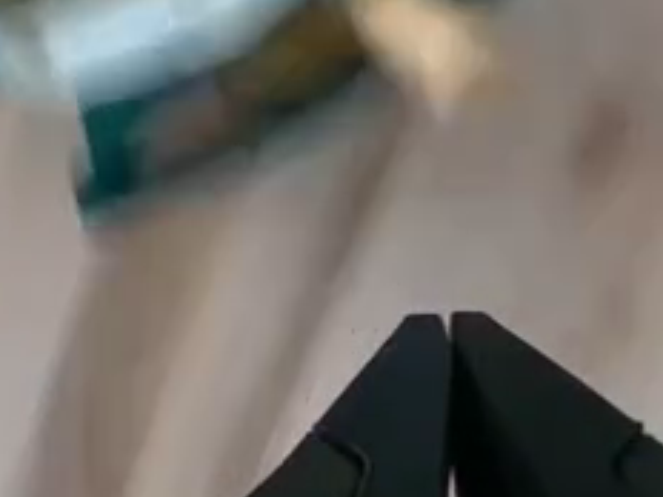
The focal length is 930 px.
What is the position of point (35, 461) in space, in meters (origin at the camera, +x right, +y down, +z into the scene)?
(-0.110, 0.079, 0.349)

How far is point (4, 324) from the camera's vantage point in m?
0.341

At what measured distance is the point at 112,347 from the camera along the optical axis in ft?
1.123

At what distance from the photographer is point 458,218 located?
33.6cm

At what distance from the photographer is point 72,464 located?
1.145 feet

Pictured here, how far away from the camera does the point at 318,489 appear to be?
66 millimetres

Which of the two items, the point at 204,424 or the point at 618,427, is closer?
the point at 618,427

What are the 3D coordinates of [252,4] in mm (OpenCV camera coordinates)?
(-17, -53, 200)

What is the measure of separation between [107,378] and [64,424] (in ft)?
0.078

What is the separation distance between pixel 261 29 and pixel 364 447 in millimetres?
148

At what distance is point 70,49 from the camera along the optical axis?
0.657 ft

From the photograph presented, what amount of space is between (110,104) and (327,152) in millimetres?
135

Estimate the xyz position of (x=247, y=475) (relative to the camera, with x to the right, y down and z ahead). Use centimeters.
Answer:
(-3.1, 8.5, 35.0)

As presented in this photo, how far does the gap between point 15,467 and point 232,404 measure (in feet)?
0.276

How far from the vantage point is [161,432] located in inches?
13.68

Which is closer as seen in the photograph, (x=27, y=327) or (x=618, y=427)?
(x=618, y=427)

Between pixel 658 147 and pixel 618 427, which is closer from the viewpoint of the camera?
pixel 618 427

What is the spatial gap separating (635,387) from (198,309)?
0.166 m

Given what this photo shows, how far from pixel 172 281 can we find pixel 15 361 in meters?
0.065

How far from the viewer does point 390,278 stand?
33.9 cm

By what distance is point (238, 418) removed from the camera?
1.138 ft
